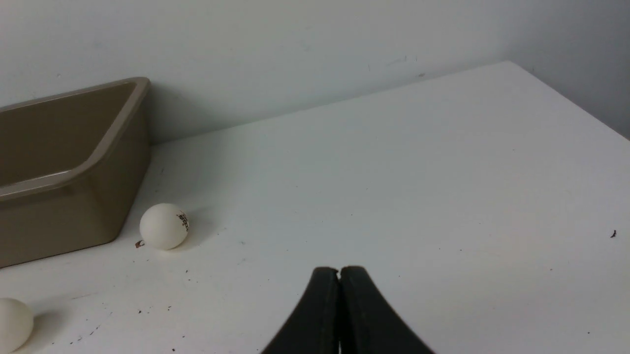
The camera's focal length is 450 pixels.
**Question:** 2 inches wide hole, the white table tennis ball at (165,220) pass or not
Yes or no?
**Answer:** Yes.

**Question:** distance camera the white table tennis ball at (165,220)
Reply in plain English.
**Answer:** The depth of the white table tennis ball at (165,220) is 14.9 inches.

